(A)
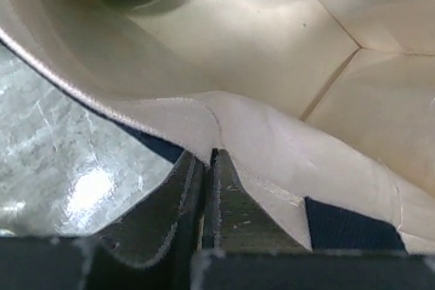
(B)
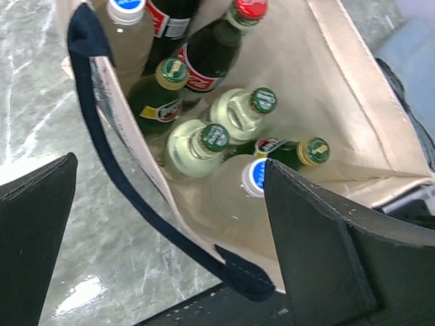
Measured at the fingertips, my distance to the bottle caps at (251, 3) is 168 mm.
